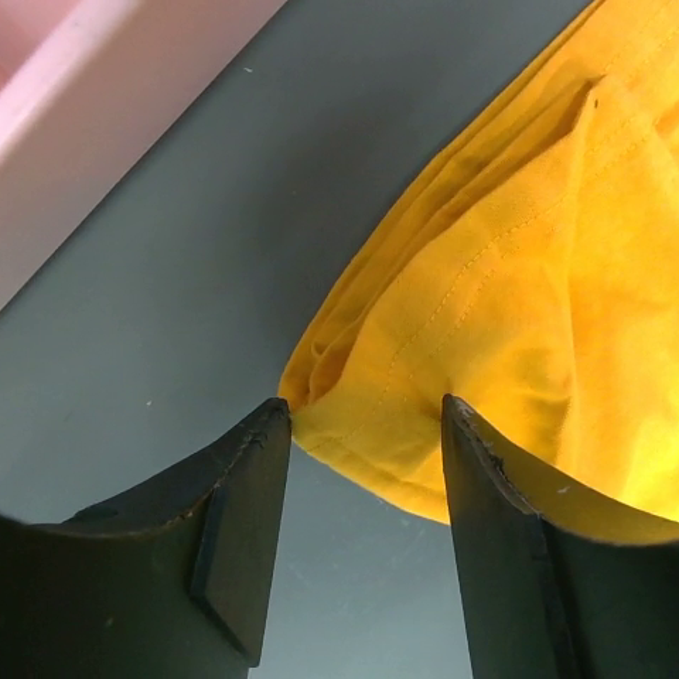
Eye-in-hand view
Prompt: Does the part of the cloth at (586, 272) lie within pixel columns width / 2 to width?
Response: yes

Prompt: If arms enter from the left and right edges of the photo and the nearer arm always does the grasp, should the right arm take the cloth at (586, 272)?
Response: yes

